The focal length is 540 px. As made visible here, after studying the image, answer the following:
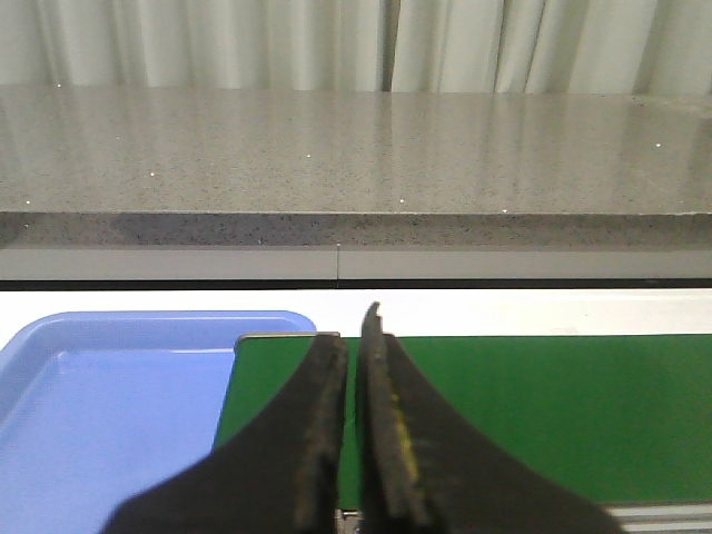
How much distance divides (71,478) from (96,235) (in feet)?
0.873

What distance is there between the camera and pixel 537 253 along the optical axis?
1.969 feet

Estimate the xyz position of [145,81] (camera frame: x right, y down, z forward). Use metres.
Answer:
(-0.421, -0.319, 1.091)

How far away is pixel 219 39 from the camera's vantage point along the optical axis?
1.043 meters

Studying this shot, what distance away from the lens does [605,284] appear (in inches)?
24.65

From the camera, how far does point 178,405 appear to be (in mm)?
446

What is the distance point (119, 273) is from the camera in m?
0.597

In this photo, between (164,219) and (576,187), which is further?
(576,187)

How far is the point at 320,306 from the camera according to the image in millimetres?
585

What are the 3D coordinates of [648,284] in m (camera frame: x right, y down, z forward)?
(0.333, 0.048, 0.629)

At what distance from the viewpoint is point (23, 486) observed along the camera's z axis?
374mm

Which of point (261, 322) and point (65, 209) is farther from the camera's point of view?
point (65, 209)

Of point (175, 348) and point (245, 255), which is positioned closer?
point (175, 348)

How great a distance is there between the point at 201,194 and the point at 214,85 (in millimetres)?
568

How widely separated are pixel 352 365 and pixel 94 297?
41.5cm

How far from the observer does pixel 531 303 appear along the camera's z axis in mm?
596

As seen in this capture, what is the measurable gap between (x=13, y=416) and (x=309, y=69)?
2.685 feet

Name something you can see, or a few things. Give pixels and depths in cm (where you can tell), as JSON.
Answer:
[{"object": "grey speckled countertop", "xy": [356, 156]}, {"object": "green conveyor belt", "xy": [534, 413], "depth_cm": 35.4}, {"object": "blue tray", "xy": [112, 423], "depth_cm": 42.8}]
